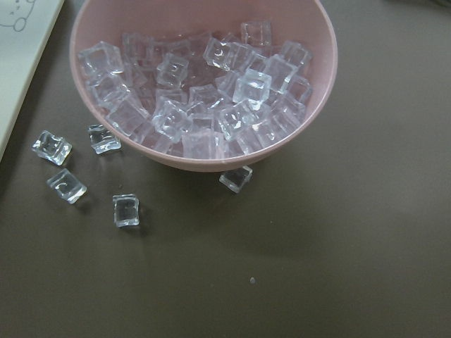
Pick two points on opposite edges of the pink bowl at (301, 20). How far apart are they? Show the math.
Actual size ≈ 17.6 cm
Edge pixels: (76, 85), (332, 85)
Apparent size = 332 − 76 = 256 px
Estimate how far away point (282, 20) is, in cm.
27.8
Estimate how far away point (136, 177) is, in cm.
30.0
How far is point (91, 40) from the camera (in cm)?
25.4
